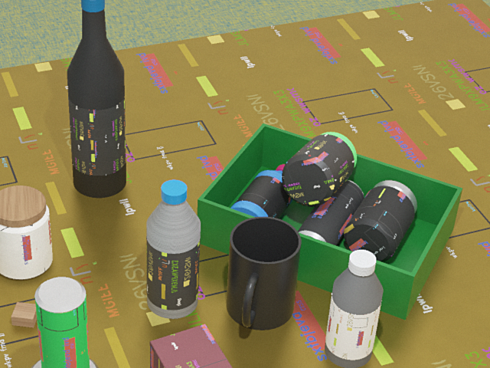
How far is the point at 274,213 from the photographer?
57.24 inches

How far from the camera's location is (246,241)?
135.8 cm

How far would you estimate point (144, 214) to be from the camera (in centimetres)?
150.9

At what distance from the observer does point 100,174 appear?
150.5 cm

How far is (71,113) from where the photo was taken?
1.463 meters

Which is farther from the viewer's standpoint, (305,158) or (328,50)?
(328,50)

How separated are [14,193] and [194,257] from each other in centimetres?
24.8

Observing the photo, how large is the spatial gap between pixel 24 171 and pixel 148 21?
222.3 cm

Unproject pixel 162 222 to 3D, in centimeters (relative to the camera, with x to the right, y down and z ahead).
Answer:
(-9.7, 4.5, 127.4)

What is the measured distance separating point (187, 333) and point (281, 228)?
0.638 ft

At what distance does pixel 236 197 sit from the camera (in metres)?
1.544

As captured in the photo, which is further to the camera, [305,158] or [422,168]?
[422,168]

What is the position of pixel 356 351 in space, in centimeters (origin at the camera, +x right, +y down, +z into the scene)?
(13.2, 19.8, 128.7)

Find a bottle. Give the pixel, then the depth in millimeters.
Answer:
(354, 312), 1247 millimeters

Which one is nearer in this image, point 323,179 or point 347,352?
point 347,352

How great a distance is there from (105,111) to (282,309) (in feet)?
1.174

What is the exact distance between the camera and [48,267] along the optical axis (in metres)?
1.414

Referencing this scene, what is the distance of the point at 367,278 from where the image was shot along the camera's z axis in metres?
1.236

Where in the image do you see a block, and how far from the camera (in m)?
(24, 314), 1.325 m
